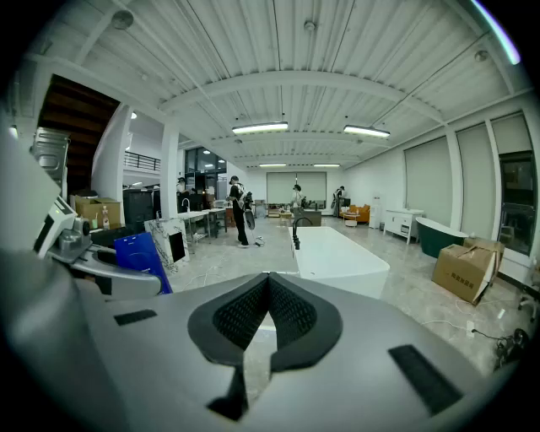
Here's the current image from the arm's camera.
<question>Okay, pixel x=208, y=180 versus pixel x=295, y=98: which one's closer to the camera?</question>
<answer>pixel x=295, y=98</answer>
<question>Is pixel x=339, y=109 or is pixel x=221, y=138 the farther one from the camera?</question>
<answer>pixel x=221, y=138</answer>
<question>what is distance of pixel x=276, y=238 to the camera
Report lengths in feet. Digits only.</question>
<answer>11.0</answer>
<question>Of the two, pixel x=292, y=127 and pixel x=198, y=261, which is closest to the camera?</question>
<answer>pixel x=198, y=261</answer>
